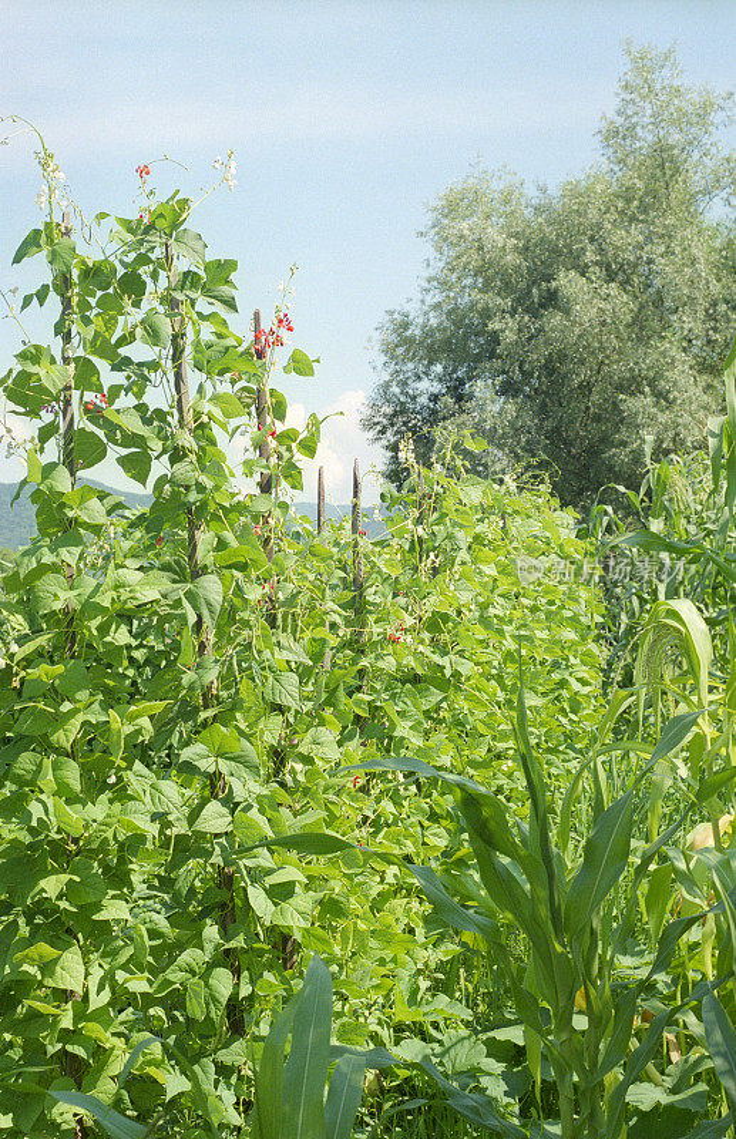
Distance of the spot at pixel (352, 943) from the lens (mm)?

3553mm.

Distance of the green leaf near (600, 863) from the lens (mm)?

2517mm.

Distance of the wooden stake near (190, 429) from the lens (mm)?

3242mm.

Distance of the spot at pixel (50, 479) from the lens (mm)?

3095mm.

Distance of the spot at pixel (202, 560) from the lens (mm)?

3150mm.

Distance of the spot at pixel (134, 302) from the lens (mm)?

3201mm.

